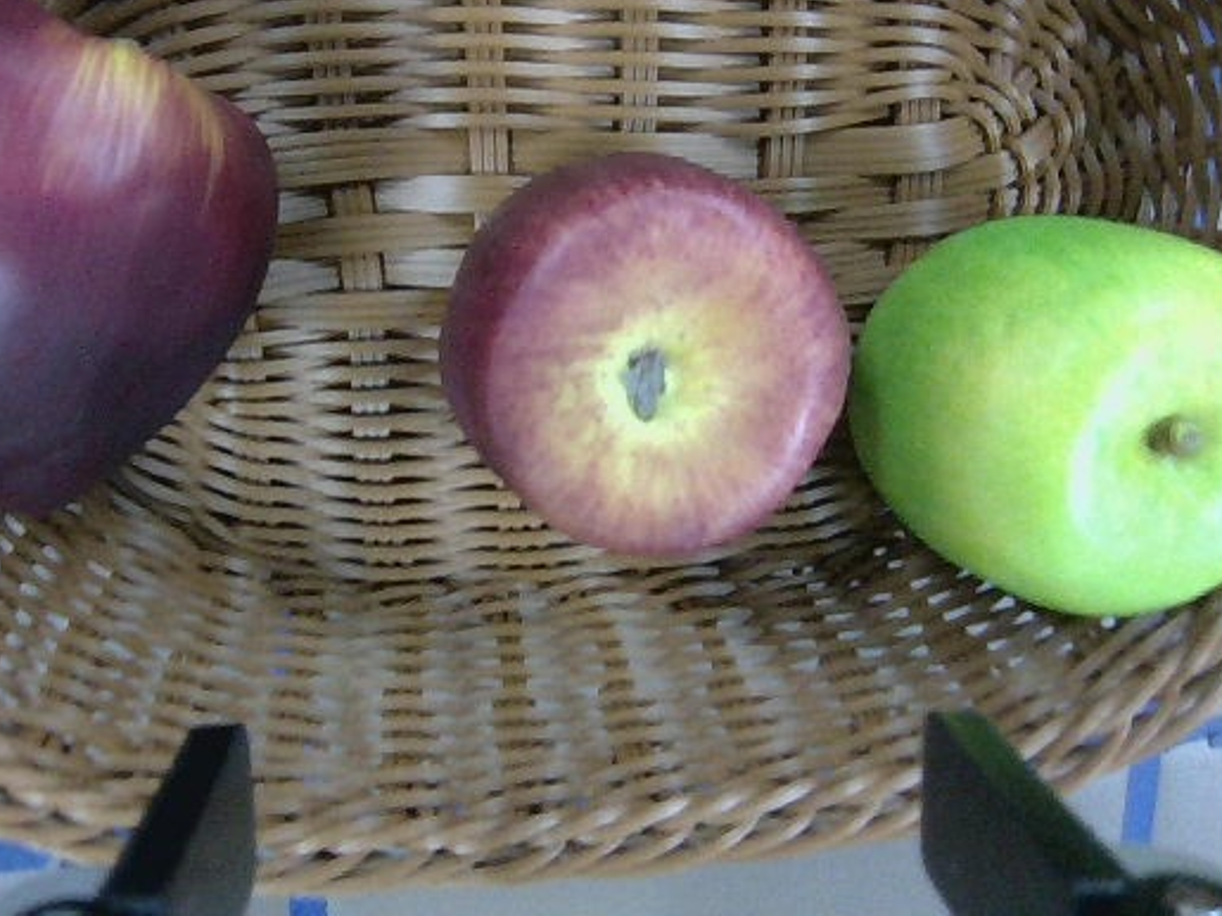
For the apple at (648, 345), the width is 7.5 centimetres.
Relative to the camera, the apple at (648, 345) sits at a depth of 18.9 centimetres.
